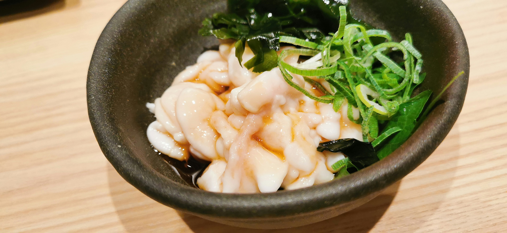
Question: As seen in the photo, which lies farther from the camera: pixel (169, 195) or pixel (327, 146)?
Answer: Farther: pixel (327, 146)

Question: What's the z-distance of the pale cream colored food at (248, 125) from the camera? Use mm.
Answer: Its depth is about 106 mm.

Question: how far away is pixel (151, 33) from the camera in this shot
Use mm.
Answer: I'd estimate 131 mm.

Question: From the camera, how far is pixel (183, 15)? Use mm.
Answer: It's roughly 141 mm from the lens.

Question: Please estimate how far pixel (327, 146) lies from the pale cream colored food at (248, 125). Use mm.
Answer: I'd say 25 mm.

